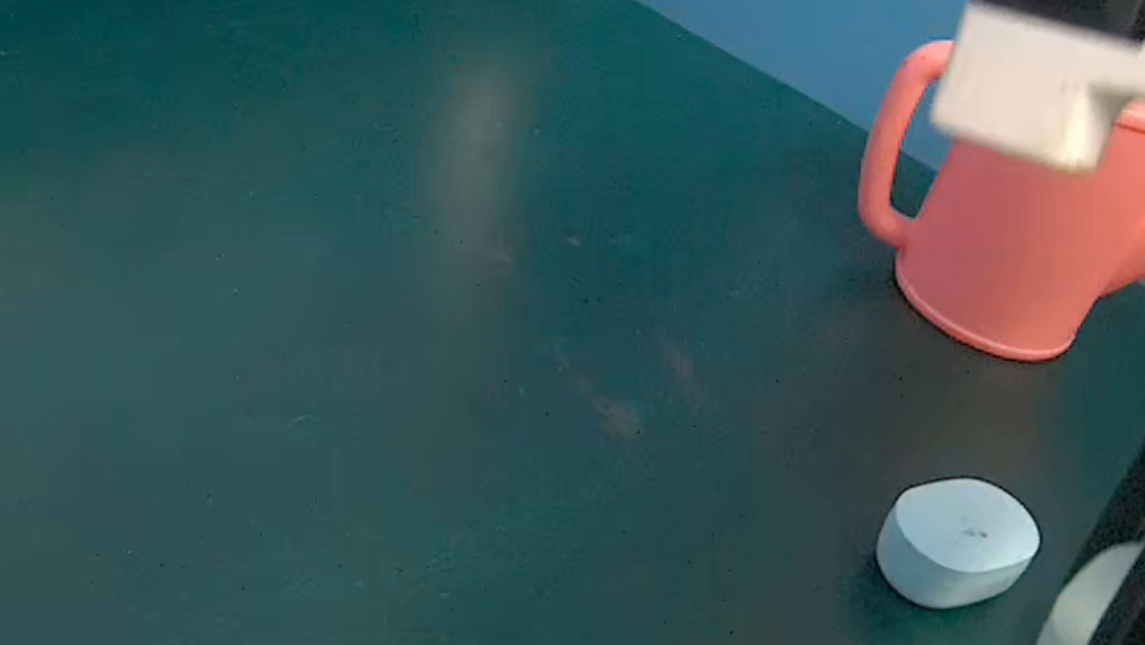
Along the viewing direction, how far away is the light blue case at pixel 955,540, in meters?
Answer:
Roughly 0.362 m.
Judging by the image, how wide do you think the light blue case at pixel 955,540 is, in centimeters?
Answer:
It's about 5.8 cm across.
